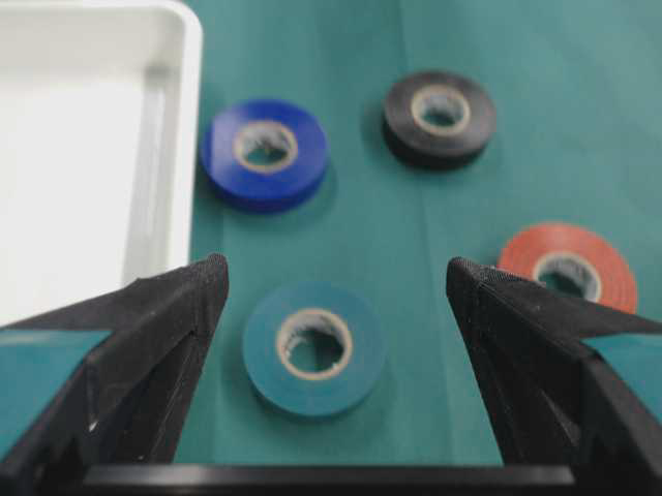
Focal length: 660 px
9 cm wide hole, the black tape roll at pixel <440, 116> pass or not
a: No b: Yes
b
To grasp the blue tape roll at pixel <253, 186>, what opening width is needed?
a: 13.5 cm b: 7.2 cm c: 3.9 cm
b
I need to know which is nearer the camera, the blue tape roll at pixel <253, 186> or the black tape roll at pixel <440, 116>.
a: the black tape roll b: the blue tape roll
b
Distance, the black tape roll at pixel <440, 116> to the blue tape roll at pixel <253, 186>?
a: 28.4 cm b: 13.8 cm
b
